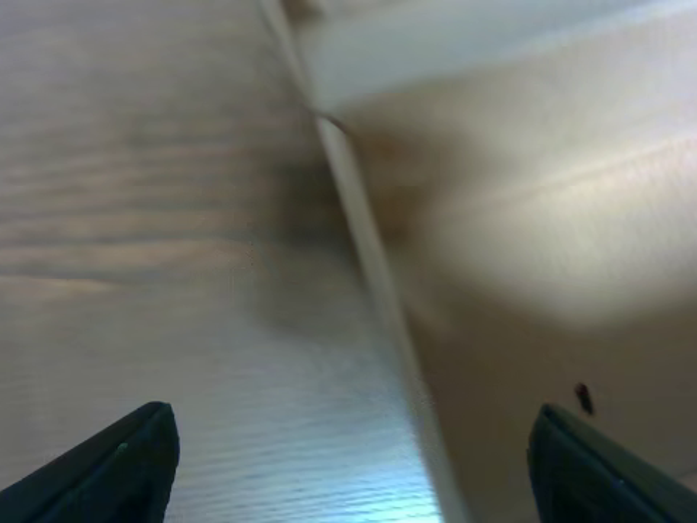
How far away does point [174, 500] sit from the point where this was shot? Roughly 20.9 cm from the viewpoint.
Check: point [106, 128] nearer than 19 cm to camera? nope
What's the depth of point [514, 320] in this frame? About 21.4 cm.
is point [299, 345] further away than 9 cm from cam yep
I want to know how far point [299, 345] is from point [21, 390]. Close to 13.2 cm.
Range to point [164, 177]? Looks like 23.1 cm.
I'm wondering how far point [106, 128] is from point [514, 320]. Estimated: 21.9 cm.
